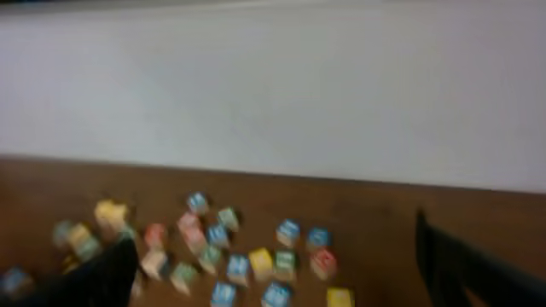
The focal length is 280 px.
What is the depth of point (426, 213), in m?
0.53
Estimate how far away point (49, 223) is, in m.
0.59
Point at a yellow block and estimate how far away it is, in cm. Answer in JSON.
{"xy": [342, 294], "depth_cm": 39.0}
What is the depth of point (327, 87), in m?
0.51
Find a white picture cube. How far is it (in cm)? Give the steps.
Location: (237, 264)
Edges: (236, 283), (240, 255)
Apparent span = √((240 − 236)² + (283 − 255)²) = 28 px
Real span ≈ 4.3 cm
Distance from the camera = focal length × real span ÷ apparent span = 280 × 4.3 ÷ 28 = 43.0 cm
